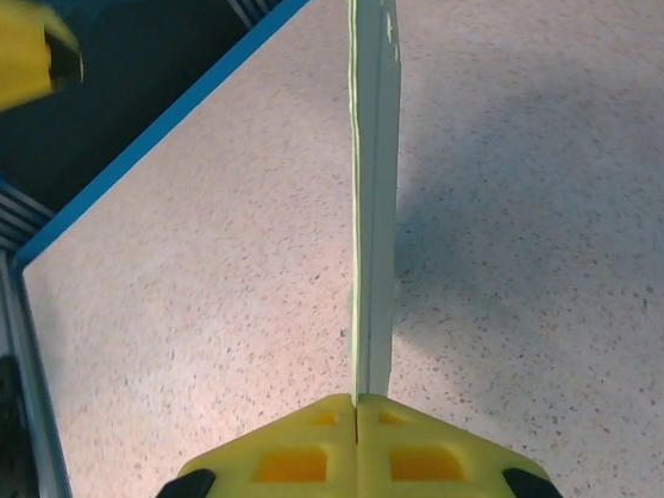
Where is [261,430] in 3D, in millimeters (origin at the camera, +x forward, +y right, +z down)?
(76, -11, 29)

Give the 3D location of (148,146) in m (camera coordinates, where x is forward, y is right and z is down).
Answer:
(0.697, -0.272, -0.152)

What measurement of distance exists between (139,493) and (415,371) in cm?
25.7

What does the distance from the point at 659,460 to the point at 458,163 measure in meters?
0.265

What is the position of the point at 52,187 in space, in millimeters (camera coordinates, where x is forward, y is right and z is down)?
(714, -421, -94)

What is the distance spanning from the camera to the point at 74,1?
2.001 ft

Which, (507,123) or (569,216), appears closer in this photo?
(569,216)

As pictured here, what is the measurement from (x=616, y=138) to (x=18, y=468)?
617mm

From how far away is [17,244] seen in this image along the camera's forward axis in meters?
0.727

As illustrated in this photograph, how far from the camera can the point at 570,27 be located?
43.5cm

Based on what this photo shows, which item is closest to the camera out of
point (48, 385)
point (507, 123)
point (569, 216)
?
point (569, 216)

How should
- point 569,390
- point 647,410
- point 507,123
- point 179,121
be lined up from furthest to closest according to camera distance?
1. point 179,121
2. point 507,123
3. point 569,390
4. point 647,410

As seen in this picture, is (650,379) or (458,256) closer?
(650,379)

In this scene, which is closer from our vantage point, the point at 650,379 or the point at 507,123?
the point at 650,379

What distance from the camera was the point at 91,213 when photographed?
2.186ft

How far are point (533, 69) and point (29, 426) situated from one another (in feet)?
2.048

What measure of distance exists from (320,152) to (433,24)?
0.205m

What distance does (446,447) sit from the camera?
0.229ft

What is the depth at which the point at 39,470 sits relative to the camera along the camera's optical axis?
0.460m

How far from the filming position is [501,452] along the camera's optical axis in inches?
2.64

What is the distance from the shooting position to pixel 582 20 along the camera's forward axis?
1.422ft

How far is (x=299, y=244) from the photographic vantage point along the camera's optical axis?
455 millimetres

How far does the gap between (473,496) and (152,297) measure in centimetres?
50.3
